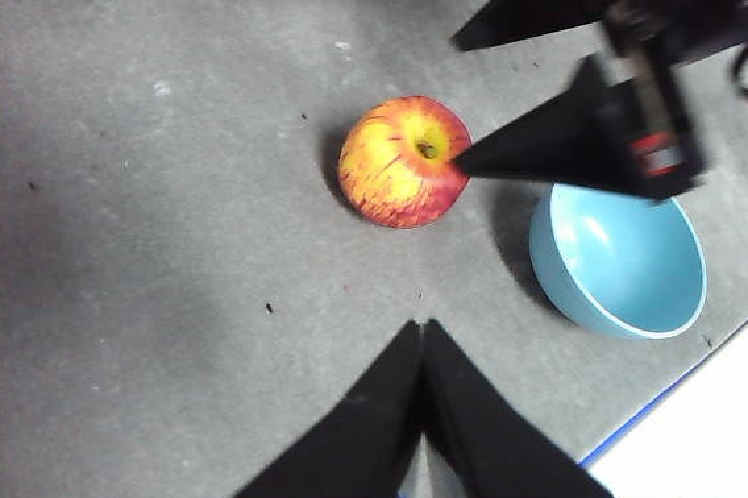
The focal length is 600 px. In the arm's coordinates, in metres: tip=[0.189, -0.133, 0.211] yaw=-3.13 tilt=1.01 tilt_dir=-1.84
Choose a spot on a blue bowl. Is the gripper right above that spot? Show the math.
Blue bowl: at (616, 260)
Where the gripper would land: (254, 478)
Gap right in the picture: about 0.228 m
Gap up in the picture: about 0.150 m
Picture right, in the arm's axes = (cos(yaw), sin(yaw)) = (cos(-3.13), sin(-3.13)) = (-1.000, -0.012)
Picture up, in the arm's axes = (-sin(yaw), cos(yaw)) = (0.012, -1.000)
Move = gap right * picture right + gap up * picture up = 0.228 * (-1.000, -0.012) + 0.150 * (0.012, -1.000) = (-0.226, -0.153) m
Goal = tip + move = (0.189, -0.133) + (-0.226, -0.153) = (-0.037, -0.286) m
Distance to move = sqrt((-0.226)^2 + (-0.153)^2) = 0.273 m
Lined up (within 0.02 m)? 0.273 >= 0.02, so no
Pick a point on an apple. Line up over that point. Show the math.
Apple: at (400, 178)
Where the gripper would land: (254, 478)
Gap right in the picture: about 0.043 m
Gap up in the picture: about 0.136 m
Picture right, in the arm's axes = (cos(yaw), sin(yaw)) = (cos(-3.13), sin(-3.13)) = (-1.000, -0.012)
Picture up, in the arm's axes = (-sin(yaw), cos(yaw)) = (0.012, -1.000)
Move = gap right * picture right + gap up * picture up = 0.043 * (-1.000, -0.012) + 0.136 * (0.012, -1.000) = (-0.041, -0.137) m
Goal = tip + move = (0.189, -0.133) + (-0.041, -0.137) = (0.148, -0.270) m
Distance to move = sqrt((-0.041)^2 + (-0.137)^2) = 0.143 m
Lined up already (within 0.02 m)? 0.143 >= 0.02, so no
